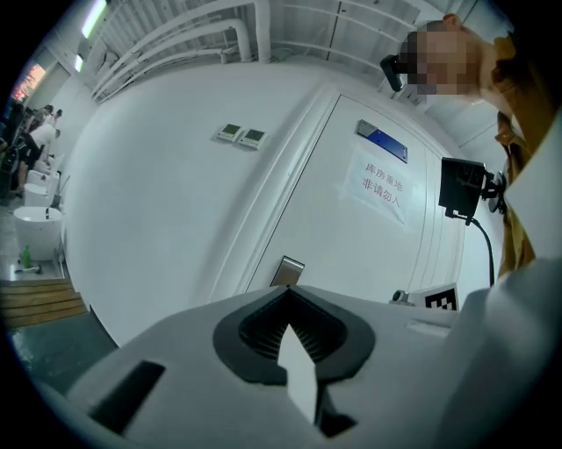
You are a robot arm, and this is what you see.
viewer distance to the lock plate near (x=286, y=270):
15.5 inches
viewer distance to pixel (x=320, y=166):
17.8 inches
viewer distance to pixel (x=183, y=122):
19.3 inches
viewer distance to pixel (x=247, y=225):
15.6 inches
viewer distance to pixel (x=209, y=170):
17.4 inches
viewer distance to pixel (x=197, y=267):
15.3 inches
